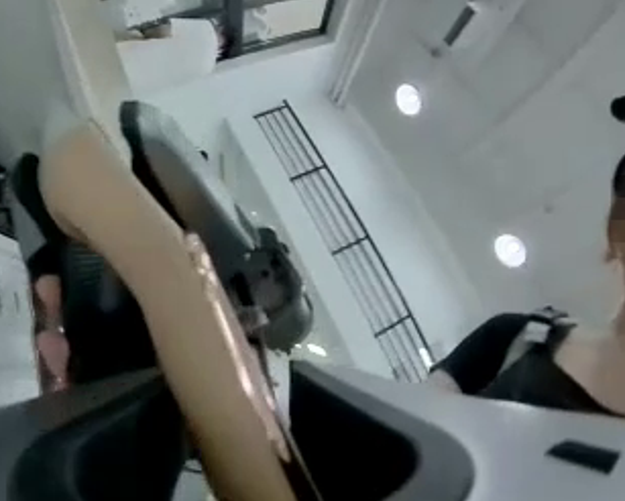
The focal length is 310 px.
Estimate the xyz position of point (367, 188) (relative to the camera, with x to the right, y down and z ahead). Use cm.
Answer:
(109.7, -120.1, 608.4)

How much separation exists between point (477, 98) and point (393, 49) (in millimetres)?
1737

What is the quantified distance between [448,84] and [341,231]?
121.24 inches

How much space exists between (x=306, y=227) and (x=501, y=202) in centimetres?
330.2

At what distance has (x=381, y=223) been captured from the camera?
5.981m

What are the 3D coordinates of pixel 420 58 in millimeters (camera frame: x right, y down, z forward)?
(1915, -3096, 4602)

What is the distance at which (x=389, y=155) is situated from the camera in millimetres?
6421

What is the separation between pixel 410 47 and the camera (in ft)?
15.218

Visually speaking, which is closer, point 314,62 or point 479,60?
point 479,60

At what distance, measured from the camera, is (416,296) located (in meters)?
5.844

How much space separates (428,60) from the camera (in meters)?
4.524

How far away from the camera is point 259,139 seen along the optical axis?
569.9cm

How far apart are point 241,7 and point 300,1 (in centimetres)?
116.0

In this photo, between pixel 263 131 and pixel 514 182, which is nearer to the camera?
pixel 514 182

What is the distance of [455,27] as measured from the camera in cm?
334.6

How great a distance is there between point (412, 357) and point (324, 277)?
7.170 feet

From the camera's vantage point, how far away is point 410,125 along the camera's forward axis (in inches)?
219.00

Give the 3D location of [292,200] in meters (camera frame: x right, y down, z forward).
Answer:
(-0.357, -0.912, 5.620)

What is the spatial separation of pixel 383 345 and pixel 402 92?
4.397m

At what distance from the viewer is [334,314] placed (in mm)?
5394

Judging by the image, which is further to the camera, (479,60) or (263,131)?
(263,131)
